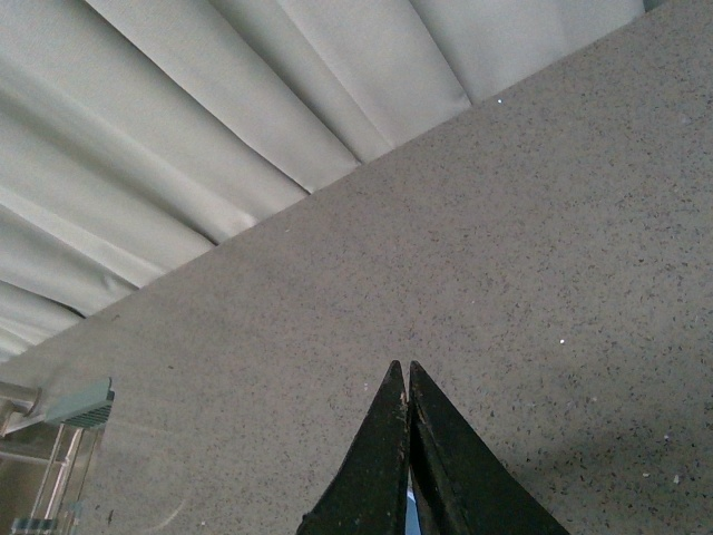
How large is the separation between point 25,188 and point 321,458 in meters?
0.480

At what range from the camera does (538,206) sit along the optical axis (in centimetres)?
36.1

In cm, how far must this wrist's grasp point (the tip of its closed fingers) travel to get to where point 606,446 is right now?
22.6

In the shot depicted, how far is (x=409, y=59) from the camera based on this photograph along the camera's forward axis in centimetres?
41.7

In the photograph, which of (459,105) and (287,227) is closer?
(459,105)

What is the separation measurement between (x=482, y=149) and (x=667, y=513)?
317 mm

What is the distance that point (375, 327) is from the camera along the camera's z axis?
0.406 m

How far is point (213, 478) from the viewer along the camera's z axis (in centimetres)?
44.0

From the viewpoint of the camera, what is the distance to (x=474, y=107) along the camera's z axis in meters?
0.463

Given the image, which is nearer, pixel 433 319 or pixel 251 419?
pixel 433 319

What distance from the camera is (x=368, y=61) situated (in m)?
0.414

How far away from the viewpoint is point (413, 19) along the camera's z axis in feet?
1.296

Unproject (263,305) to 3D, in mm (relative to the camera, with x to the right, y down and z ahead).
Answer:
(-109, 39, 520)

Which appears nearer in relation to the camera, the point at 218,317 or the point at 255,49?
the point at 255,49

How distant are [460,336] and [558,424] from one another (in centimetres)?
9.6

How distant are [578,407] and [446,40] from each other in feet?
1.151

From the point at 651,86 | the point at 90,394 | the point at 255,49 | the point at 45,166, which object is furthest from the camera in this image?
the point at 90,394

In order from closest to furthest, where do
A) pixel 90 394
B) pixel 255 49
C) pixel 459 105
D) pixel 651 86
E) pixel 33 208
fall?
1. pixel 651 86
2. pixel 255 49
3. pixel 459 105
4. pixel 33 208
5. pixel 90 394

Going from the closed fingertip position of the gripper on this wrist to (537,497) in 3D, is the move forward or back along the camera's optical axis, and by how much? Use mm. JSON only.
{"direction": "forward", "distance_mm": 168}

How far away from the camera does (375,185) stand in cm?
49.8

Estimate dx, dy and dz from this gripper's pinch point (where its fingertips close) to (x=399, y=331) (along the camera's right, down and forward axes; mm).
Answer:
(29, 29, 287)

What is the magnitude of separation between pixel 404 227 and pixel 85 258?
1.846ft

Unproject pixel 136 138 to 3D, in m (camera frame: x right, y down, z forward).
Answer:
(-0.242, -0.148, 0.484)

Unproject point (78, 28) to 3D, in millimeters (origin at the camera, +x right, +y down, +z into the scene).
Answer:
(-244, -214, 384)

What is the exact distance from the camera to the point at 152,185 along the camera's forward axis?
58.2 cm

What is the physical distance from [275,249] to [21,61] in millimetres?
307

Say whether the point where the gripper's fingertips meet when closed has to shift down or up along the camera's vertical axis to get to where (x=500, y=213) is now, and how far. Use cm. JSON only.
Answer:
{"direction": "up", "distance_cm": 7.4}
